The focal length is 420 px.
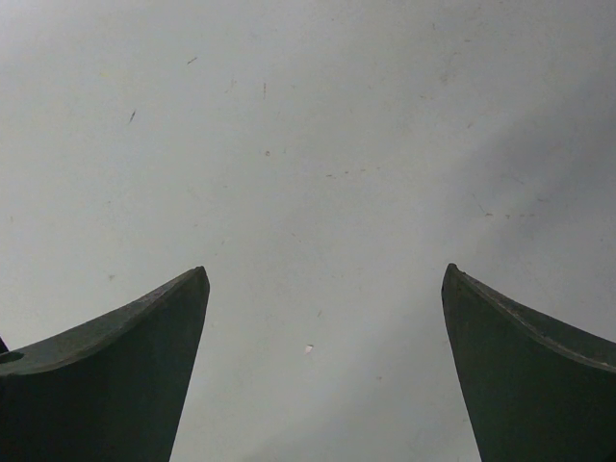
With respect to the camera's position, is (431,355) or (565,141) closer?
(431,355)

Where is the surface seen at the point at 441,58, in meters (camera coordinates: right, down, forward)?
(0.131, -0.169, 0.399)

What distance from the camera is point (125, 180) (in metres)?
0.345

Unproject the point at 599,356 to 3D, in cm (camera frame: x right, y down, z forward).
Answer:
(5.2, 2.2, 7.1)

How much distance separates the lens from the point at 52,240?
1.090 feet

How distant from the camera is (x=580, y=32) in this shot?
1.398 feet

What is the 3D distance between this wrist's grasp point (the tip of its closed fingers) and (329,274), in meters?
0.209

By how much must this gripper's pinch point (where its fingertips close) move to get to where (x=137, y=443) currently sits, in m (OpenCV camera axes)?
(-0.045, 0.031, -0.054)

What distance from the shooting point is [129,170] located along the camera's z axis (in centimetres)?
34.7

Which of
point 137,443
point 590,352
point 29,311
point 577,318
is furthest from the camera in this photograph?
point 577,318

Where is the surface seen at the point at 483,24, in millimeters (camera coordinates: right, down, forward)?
(179, -210, 411)

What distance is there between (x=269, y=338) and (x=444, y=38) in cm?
33.0

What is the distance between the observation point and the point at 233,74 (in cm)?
36.9

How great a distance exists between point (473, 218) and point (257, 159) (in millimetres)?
205

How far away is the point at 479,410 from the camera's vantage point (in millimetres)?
111

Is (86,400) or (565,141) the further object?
(565,141)

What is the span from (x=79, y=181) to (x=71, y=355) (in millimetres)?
305

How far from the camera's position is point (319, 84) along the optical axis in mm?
379

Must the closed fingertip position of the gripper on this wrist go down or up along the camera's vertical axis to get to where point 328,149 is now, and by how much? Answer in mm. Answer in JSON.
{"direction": "up", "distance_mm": 90}

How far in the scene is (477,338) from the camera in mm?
112

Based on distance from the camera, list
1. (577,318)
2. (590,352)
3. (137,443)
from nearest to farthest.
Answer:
1. (590,352)
2. (137,443)
3. (577,318)

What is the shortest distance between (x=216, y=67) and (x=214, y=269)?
177mm

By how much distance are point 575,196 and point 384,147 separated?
20.2 centimetres

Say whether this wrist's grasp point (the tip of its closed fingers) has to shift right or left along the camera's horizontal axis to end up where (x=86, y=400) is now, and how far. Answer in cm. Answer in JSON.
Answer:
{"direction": "left", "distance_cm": 4.6}

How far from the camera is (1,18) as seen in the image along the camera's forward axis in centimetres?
35.0

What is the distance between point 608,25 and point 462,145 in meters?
0.234

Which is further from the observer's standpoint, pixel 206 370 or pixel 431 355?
pixel 431 355
